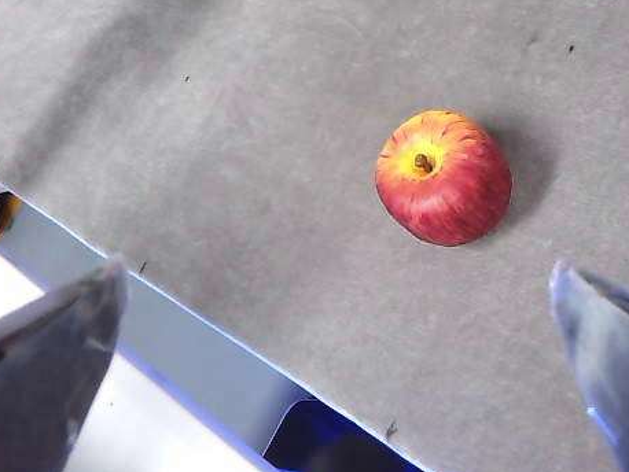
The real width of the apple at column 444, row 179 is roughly 0.075 m.
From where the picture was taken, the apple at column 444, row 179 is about 0.317 m away.
